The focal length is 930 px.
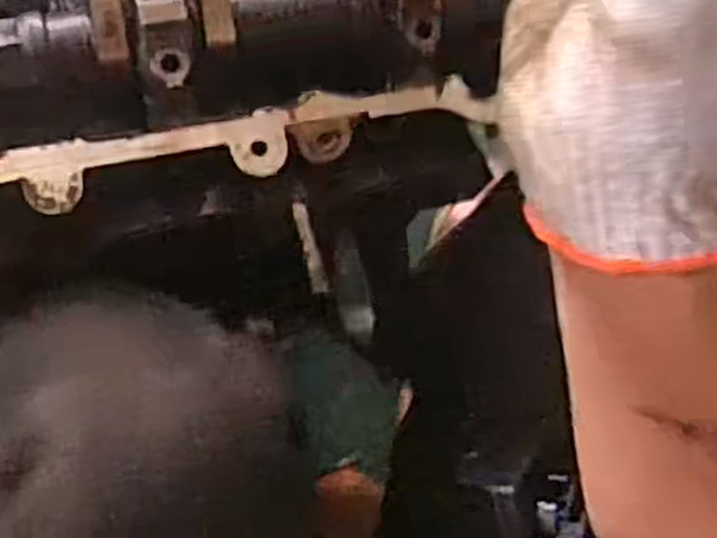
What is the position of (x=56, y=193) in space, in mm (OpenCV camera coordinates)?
(-100, -25, 292)

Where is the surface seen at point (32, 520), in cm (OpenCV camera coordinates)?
(-9.7, 7.3, 27.3)

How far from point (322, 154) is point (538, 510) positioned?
144 mm

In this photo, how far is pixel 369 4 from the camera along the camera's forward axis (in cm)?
31.2

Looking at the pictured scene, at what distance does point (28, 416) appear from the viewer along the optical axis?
273 millimetres

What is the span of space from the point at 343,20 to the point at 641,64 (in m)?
0.130

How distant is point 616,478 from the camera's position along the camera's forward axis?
31.9 cm

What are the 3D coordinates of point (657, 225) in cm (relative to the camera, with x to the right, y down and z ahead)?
(7.1, -1.3, 24.5)

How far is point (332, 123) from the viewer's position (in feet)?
1.067

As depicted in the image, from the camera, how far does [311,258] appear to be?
0.341 metres

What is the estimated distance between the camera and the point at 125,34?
11.21 inches

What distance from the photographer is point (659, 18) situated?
0.653 ft

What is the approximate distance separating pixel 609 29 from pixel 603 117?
0.88 inches

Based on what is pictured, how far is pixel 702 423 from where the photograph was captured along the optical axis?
291 mm

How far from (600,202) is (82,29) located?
16.5cm

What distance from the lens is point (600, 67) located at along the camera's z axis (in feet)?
0.697
